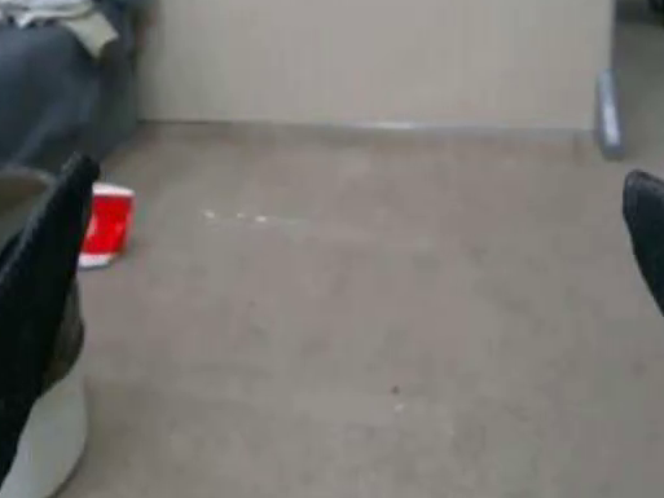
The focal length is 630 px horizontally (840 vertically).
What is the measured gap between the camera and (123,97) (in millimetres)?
1569

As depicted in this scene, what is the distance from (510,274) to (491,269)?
0.033 m

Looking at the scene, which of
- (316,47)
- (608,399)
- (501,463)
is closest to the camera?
(501,463)

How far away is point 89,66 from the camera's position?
1.392 meters

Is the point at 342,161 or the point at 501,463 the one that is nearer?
the point at 501,463

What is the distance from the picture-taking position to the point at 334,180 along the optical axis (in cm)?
135.3

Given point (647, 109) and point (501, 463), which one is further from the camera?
point (647, 109)

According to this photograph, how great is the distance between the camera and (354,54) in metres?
1.522

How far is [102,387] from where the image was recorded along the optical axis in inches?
34.91

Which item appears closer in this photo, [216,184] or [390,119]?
[216,184]

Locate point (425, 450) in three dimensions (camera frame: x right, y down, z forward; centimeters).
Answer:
(10.9, 17.8, 76.2)

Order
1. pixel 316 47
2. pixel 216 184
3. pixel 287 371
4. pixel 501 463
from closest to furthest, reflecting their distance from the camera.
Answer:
pixel 501 463 < pixel 287 371 < pixel 216 184 < pixel 316 47

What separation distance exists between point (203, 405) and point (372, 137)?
80.8cm

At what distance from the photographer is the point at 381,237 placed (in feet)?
3.796

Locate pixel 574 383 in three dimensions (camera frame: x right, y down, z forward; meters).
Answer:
(0.311, 0.130, 0.833)

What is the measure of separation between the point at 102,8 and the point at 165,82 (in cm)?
23.4

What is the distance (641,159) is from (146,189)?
105.3 cm

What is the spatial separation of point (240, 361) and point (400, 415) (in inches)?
9.60

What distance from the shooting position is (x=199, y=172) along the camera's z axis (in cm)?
142.2

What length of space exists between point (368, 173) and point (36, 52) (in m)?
0.712

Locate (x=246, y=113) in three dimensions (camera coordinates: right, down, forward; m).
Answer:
(-0.224, -0.265, 1.631)

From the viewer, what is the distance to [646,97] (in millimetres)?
1580

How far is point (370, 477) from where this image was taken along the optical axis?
0.736m
